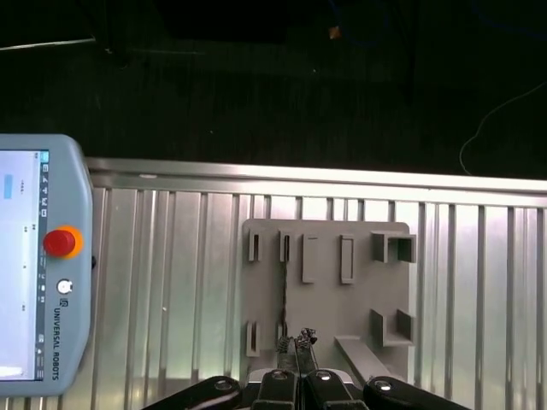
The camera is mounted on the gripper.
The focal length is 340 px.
**Relative to the camera, is the spot at (23, 40) farther off than the teach pendant seen at (35, 282)?
(A) Yes (B) No**
A

**Depth estimate for the small raised block seen at (283, 245), please.
(A) 9.2 in (B) 3.2 in (C) 15.6 in (D) 5.4 in**
C

**How far is the spot at (288, 190) from me, looking through this camera?
(A) 16.9 in (B) 8.0 in**
A

**Is the spot at (21, 136) farther from the camera than the spot at (508, 34), or is it the other way around?
(A) the spot at (21, 136) (B) the spot at (508, 34)**
B

**distance from camera to the spot at (488, 204)?
(A) 17.2 in (B) 5.5 in (C) 9.7 in**
A

**Is the spot at (202, 47) nearer than 21 in to the camera or not?
(A) Yes (B) No**
B

**In this picture, how far from the camera is the spot at (133, 223)?
(A) 16.5 in (B) 56.6 in (C) 30.5 in**
A

